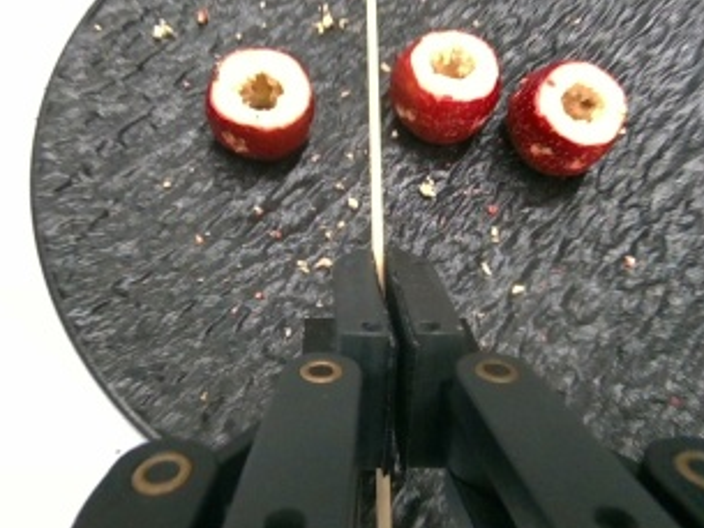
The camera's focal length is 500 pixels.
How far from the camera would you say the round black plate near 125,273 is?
about 12.1 centimeters
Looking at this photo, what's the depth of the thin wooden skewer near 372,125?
about 15.1 centimeters
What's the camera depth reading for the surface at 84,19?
about 14.1 centimeters
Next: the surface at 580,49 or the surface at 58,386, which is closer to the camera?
the surface at 58,386
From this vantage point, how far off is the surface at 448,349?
about 7.6 centimeters
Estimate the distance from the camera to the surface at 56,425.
about 12.4 centimeters
